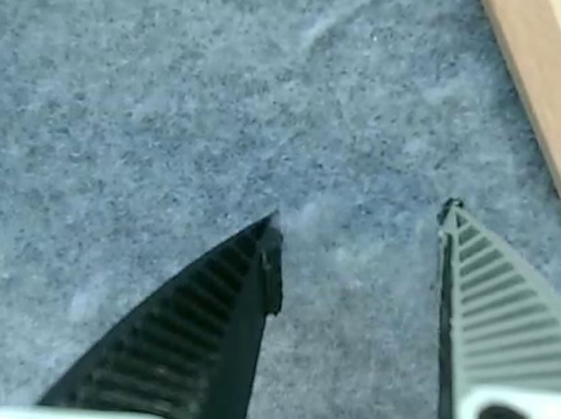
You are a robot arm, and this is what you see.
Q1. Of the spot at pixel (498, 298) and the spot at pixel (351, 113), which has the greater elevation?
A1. spot at pixel (498, 298)

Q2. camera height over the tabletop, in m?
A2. 0.129

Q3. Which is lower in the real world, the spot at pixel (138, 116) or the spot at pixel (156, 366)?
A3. spot at pixel (138, 116)

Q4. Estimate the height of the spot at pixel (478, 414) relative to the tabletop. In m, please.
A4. 0.060

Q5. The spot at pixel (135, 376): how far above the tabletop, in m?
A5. 0.055

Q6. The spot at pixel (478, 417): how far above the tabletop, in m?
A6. 0.060

